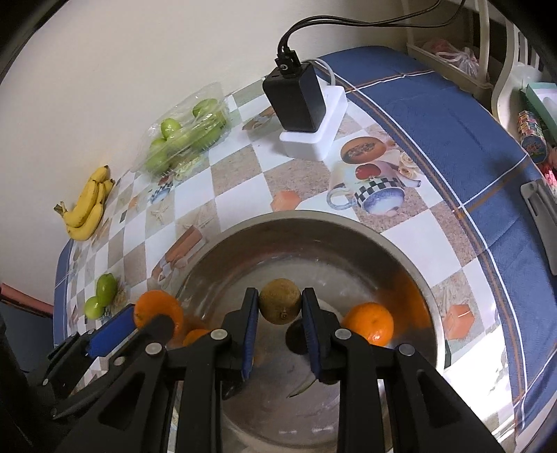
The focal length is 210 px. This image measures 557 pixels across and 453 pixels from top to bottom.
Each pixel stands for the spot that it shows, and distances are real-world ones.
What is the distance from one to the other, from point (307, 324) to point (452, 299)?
0.13m

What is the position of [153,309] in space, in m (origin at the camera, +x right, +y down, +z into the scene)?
(-0.083, 0.047, 0.120)

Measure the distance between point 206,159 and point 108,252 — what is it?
259 mm

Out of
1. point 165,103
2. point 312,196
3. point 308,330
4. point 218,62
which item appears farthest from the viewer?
point 165,103

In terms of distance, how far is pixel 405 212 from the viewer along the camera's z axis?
162mm

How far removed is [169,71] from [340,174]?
0.37 metres

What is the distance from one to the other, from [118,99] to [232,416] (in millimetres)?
540

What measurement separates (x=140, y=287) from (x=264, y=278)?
0.625ft

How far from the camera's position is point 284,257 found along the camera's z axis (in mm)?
184

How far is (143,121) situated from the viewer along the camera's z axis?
0.33m

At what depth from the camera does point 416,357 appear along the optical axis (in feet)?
0.19

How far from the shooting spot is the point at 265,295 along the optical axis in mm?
113

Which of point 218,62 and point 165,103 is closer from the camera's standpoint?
point 218,62

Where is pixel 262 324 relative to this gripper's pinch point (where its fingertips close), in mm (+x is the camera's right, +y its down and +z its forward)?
(-14, 36, 44)

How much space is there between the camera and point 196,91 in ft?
1.06

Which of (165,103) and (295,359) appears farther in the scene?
(165,103)

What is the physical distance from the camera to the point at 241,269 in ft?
0.63

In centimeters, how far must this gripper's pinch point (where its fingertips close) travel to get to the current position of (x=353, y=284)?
6.4

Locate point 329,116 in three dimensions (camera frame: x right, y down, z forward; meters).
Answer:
(0.055, -0.131, 0.195)

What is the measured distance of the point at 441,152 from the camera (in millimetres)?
164

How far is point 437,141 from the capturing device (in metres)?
0.17

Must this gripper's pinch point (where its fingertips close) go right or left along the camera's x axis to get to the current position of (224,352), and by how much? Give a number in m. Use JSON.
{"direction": "left", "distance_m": 0.021}

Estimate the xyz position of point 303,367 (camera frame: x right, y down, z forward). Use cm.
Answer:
(2.0, 10.2, 14.8)

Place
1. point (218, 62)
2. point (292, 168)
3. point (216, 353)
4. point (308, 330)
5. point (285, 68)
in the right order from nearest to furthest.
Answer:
point (216, 353) < point (308, 330) < point (285, 68) < point (292, 168) < point (218, 62)

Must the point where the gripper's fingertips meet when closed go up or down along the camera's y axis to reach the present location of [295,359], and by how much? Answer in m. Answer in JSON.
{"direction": "down", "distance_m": 0.060}

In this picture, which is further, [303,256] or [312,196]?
[312,196]

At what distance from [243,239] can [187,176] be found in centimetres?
17.4
